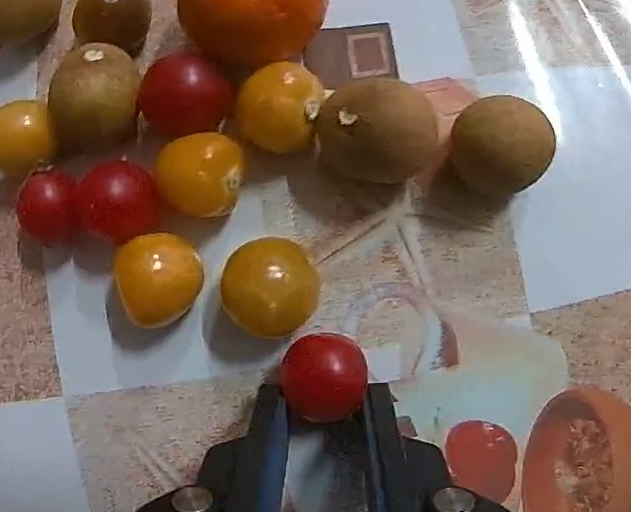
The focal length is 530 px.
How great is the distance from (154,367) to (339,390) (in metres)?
0.048

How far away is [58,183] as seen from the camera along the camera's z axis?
11.9 centimetres

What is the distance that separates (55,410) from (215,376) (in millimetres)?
47

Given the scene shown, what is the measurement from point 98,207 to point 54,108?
30 millimetres

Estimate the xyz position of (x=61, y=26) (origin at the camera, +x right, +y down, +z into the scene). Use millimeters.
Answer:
(-79, -71, 139)

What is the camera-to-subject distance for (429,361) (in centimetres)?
12.4

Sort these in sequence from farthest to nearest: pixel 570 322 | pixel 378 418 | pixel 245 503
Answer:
pixel 570 322
pixel 378 418
pixel 245 503

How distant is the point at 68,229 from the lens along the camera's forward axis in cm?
12.3

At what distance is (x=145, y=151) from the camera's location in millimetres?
131

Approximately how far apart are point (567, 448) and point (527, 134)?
0.080 metres

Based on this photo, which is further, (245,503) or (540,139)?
(540,139)

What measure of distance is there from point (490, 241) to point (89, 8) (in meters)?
0.122

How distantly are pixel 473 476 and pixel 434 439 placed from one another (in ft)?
0.049

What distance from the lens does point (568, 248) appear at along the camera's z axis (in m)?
0.126

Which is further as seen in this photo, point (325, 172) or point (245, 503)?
point (325, 172)

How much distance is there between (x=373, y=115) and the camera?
11.0cm

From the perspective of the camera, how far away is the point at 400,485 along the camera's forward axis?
0.081m

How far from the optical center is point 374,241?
0.128m

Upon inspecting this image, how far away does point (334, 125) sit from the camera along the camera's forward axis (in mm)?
113

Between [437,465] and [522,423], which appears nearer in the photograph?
[437,465]

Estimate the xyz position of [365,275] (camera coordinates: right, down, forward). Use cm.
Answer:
(1.2, 0.5, 12.7)

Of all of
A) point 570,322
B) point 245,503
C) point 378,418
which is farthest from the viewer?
point 570,322

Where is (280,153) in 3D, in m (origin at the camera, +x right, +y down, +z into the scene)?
(-0.009, -0.026, 0.131)
